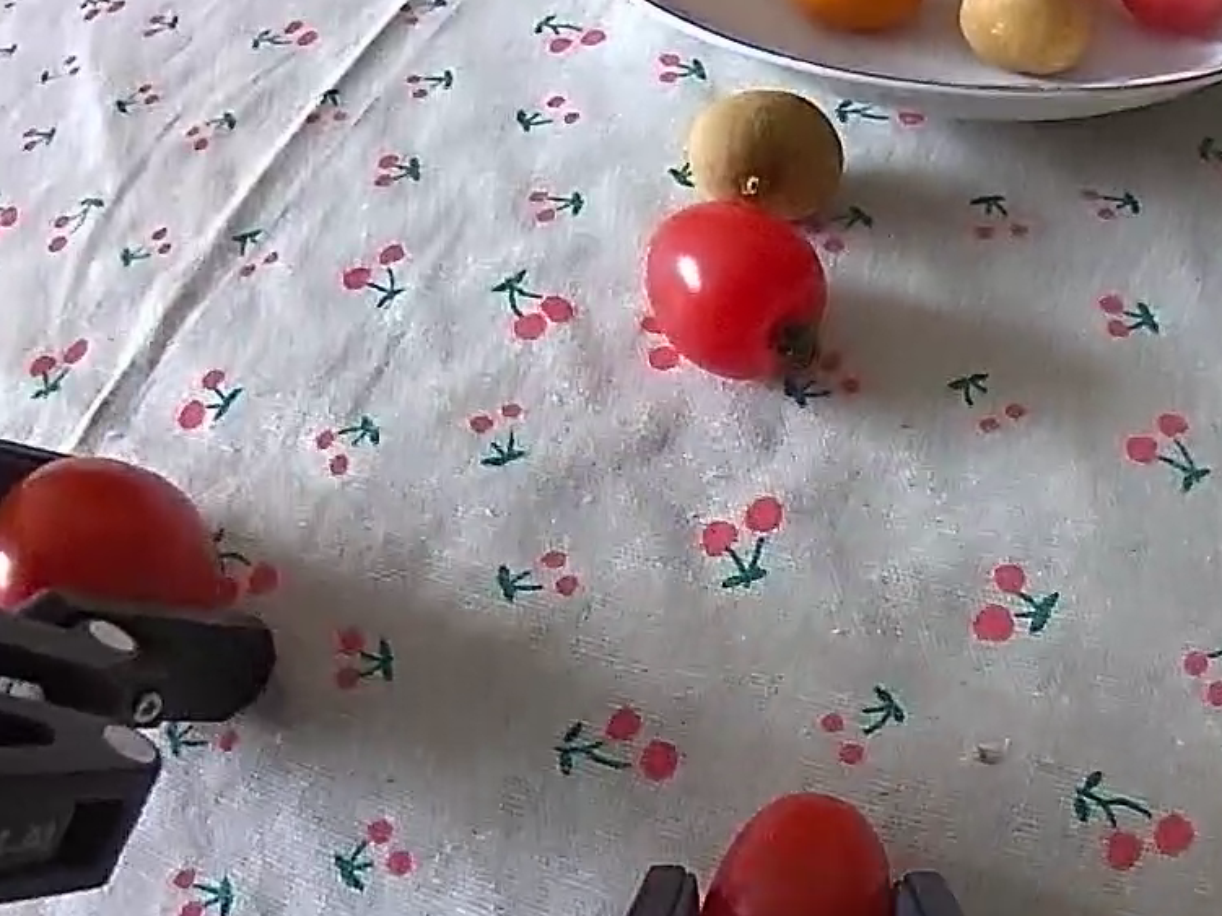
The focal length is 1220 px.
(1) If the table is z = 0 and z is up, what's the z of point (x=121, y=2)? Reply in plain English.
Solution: It's 0.0 cm up.
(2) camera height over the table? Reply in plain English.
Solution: The camera is at 17.9 cm.
